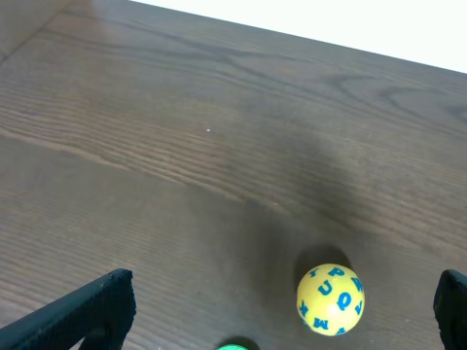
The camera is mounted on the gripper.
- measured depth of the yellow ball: 0.281 m
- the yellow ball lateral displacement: 0.046 m right
